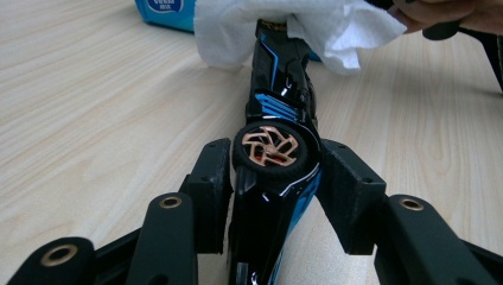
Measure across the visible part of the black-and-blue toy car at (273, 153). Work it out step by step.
True size ≈ 2.8 cm
Endpoints: (232, 152), (319, 155)
Apparent size = √((319 − 232)² + (155 − 152)²) = 87 px
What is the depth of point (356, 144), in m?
0.178
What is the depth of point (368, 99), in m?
0.218
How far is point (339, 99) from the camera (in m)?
0.212
